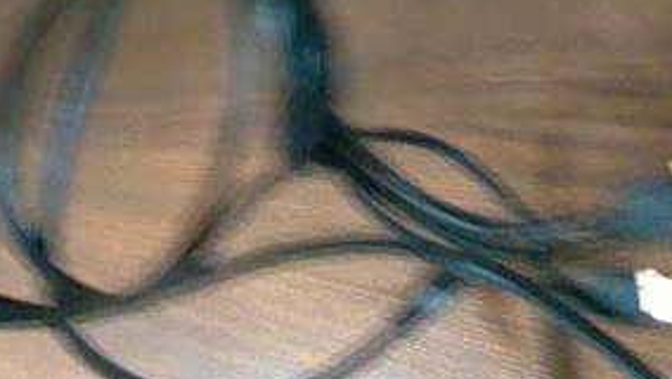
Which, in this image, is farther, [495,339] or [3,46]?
[3,46]

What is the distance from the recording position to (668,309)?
0.258m

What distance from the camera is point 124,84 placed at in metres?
0.559

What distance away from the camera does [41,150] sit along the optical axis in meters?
0.628

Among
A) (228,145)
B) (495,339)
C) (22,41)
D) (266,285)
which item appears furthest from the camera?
(22,41)

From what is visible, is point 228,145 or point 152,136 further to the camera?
point 152,136

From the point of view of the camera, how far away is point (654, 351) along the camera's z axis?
0.846ft

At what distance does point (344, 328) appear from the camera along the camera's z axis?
35.3 cm

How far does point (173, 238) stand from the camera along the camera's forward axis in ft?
1.516

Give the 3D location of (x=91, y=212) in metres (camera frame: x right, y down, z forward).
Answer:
(-0.174, 0.015, 0.543)

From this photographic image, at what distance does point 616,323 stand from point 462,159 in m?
0.093

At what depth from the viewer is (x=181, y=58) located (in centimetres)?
51.4

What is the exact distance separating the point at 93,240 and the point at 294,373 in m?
0.225

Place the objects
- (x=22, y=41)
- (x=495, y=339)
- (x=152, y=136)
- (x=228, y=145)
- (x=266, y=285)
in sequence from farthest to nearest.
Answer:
(x=22, y=41) > (x=152, y=136) > (x=228, y=145) > (x=266, y=285) > (x=495, y=339)

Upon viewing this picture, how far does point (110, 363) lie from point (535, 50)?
0.316 m

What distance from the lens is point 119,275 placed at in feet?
1.619

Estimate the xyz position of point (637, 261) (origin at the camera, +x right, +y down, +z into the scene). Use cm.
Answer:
(10.2, 2.4, 26.8)

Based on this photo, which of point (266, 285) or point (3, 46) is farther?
point (3, 46)

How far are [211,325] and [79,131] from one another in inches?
9.81

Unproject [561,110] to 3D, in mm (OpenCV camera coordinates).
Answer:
(88, -31, 301)

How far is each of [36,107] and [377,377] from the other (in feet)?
1.479

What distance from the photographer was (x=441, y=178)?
13.16 inches

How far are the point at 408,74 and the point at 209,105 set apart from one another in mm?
158
